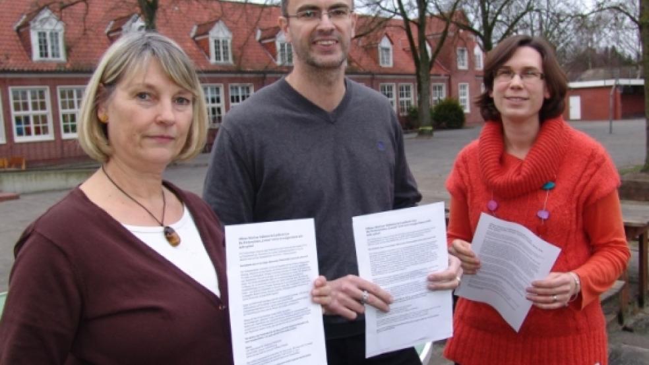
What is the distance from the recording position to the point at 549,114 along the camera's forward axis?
2.57m

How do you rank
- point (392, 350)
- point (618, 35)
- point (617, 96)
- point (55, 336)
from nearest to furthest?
1. point (55, 336)
2. point (392, 350)
3. point (618, 35)
4. point (617, 96)

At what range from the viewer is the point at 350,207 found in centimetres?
233

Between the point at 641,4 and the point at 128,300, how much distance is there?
11427 millimetres

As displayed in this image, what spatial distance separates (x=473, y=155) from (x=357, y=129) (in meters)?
0.62

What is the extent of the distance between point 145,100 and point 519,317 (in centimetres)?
169

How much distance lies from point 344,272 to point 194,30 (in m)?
33.2

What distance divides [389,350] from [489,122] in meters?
1.19

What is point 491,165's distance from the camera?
2564 millimetres

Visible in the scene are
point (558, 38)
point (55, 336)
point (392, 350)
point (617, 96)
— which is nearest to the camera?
point (55, 336)

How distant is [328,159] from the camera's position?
2.34m

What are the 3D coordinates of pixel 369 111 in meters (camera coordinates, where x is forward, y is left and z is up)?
(2.56, -0.20, 0.31)

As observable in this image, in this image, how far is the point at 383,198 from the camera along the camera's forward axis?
8.11 ft

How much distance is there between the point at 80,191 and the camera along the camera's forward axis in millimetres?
1693

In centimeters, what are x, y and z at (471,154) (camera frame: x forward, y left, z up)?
(273, -68, 13)

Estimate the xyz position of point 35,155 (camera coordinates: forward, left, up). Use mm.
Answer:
(26344, 12884, 1193)

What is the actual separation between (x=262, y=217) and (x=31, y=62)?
27.7 meters

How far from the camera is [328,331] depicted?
2334mm

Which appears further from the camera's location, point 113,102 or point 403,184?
point 403,184

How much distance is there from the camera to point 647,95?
413 inches

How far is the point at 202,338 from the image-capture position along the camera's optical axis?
1.73 m

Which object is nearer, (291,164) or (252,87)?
(291,164)

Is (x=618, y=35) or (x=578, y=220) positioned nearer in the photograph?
(x=578, y=220)
